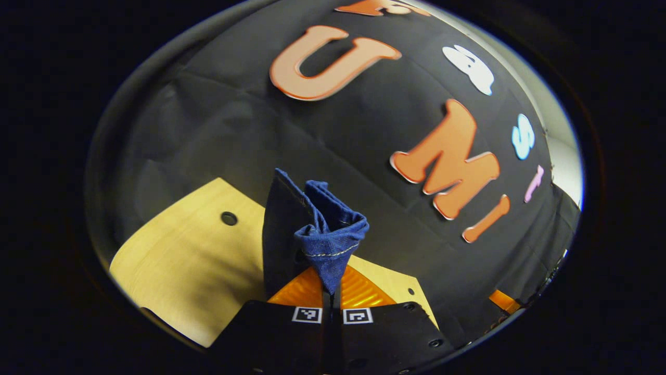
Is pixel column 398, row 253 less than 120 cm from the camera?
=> Yes
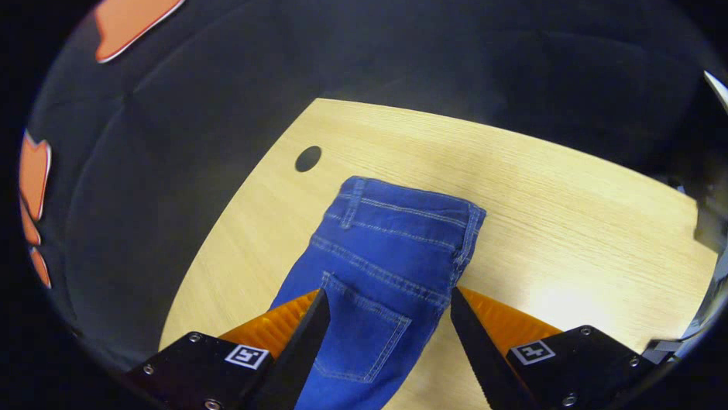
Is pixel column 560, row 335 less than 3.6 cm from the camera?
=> No
